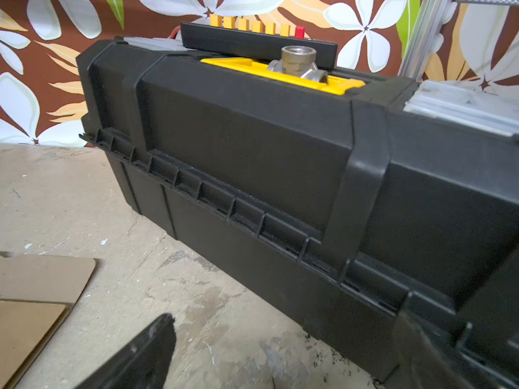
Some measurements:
Prompt: left/right distance from the fingertips to the black toolbox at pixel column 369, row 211
Report lengths in m. Answer in a sentence.
Response: The left/right gap between the gripper fingers and the black toolbox measures 0.042 m to the right.

Prompt: In the wrist-mounted camera's picture, how far above or below the tool's aim does the black toolbox appear? Report lengths in m. Answer in a sentence.
Response: To line the gripper up with the black toolbox in its own frame, it must move 0.033 m up.

Prompt: Moving forward 0.02 m along where it's aimed, does the hand stay short of the black toolbox? Write 1 for yes and 0 for no.
Response: 1

